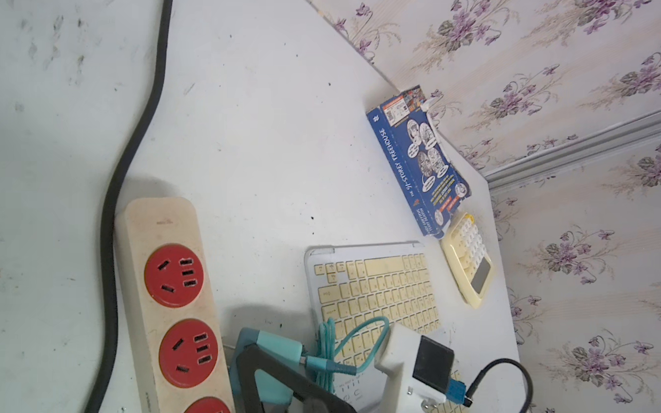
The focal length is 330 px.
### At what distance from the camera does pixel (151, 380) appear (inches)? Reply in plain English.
Pixel (151, 380) has a depth from the camera of 6.9 inches.

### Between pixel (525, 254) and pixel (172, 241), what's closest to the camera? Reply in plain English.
Weighing pixel (525, 254) against pixel (172, 241) for camera distance, the nearer is pixel (172, 241).

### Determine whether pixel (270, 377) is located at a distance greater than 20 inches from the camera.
no

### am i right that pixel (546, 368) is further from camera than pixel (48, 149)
yes

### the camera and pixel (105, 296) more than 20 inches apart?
no

